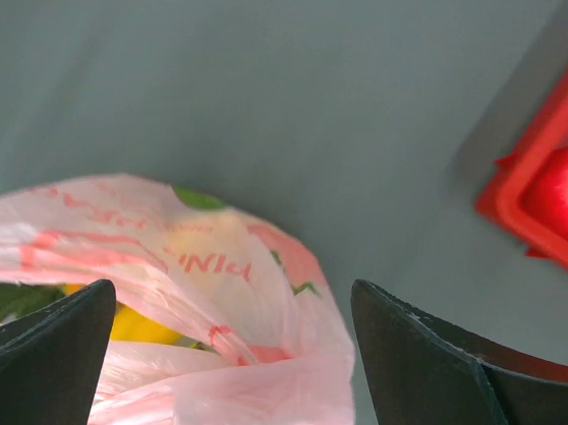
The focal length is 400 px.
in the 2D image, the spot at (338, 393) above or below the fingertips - below
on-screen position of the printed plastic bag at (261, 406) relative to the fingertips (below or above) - below
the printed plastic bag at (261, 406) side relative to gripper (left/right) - right
